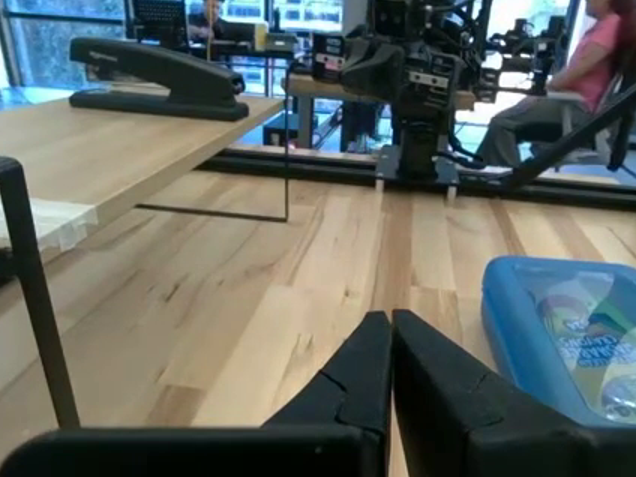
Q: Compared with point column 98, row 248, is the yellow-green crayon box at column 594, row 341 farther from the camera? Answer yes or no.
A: no
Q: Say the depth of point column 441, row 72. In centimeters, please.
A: 52.0 centimeters
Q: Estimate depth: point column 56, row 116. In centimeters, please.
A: 40.2 centimeters
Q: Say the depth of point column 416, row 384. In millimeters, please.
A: 79 millimeters
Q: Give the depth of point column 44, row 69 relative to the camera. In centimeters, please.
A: 441.3 centimeters
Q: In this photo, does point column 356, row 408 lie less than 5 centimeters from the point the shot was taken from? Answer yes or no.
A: no
